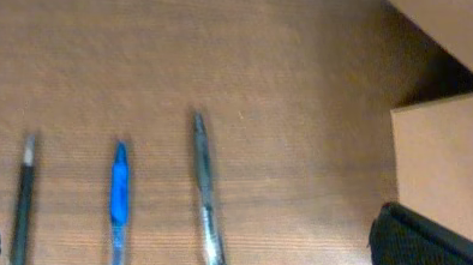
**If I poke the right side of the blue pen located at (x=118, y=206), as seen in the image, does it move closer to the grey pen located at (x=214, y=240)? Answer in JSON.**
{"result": "no"}

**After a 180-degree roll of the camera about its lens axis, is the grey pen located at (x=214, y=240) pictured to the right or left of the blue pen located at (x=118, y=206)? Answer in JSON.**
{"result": "left"}

